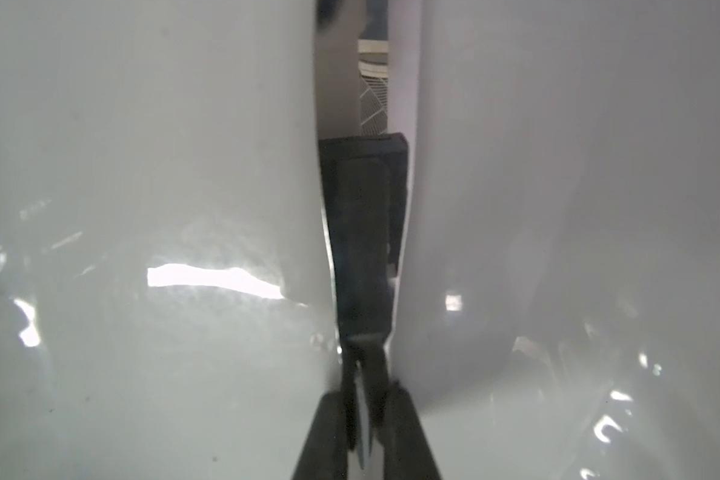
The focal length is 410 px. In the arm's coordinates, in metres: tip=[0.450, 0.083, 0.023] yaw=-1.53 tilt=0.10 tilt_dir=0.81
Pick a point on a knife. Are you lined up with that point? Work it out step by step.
Knife: at (363, 362)
Where the gripper would land: (356, 412)
Error right in the picture ≈ 0.002 m
Error up in the picture ≈ 0.014 m
Picture right, in the arm's axes = (cos(yaw), sin(yaw)) = (cos(-1.53), sin(-1.53)) = (0.041, -0.999)
Picture up, in the arm's axes = (-sin(yaw), cos(yaw)) = (0.999, 0.041)
Move = error right × picture right + error up × picture up = 0.002 × (0.041, -0.999) + 0.014 × (0.999, 0.041) = (0.014, -0.001) m
Goal = tip + move = (0.450, 0.083) + (0.014, -0.001) = (0.464, 0.082) m
Distance to move = √(0.014² + (-0.001)²) = 0.014 m
Lined up (within 0.02 m)? 0.014 < 0.02, so yes
